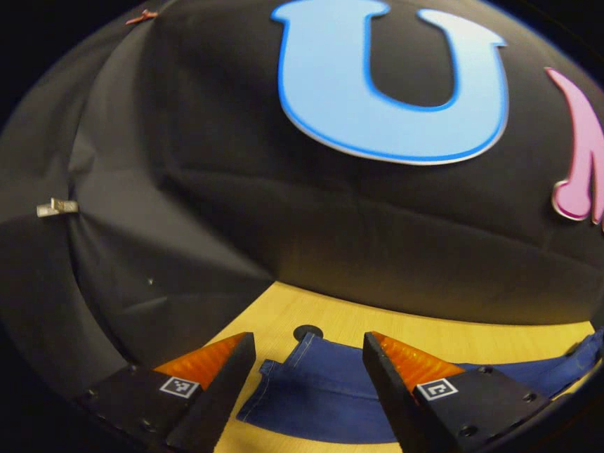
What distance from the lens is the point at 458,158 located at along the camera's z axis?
193mm

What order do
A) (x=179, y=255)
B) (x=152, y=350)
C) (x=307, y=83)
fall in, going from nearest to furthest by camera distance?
(x=307, y=83)
(x=152, y=350)
(x=179, y=255)

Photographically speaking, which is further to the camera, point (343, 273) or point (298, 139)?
point (343, 273)

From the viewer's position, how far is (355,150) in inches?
9.18

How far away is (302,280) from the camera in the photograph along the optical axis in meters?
0.44

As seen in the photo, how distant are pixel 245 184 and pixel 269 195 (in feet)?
0.13

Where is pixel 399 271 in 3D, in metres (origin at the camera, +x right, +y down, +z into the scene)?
(0.151, 0.079, 0.319)

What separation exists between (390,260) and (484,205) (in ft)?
0.54

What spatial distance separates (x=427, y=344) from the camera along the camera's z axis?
314mm

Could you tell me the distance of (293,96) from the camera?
0.22m

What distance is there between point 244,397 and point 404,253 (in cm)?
32.2

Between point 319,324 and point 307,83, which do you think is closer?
point 307,83

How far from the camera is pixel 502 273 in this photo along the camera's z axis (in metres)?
0.24

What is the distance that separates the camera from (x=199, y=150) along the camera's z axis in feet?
1.00

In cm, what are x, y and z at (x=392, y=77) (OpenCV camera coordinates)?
(9.5, -18.7, 18.0)

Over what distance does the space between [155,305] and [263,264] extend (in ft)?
0.93

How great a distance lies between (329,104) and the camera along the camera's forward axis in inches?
8.53

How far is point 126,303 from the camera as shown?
36.8 cm

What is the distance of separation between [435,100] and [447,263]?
248 mm

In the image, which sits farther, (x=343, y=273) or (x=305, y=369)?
(x=343, y=273)

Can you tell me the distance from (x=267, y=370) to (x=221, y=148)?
369 millimetres

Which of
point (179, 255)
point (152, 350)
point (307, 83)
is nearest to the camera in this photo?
point (307, 83)

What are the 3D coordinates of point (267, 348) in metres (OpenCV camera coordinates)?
(-0.058, 0.220, 0.308)
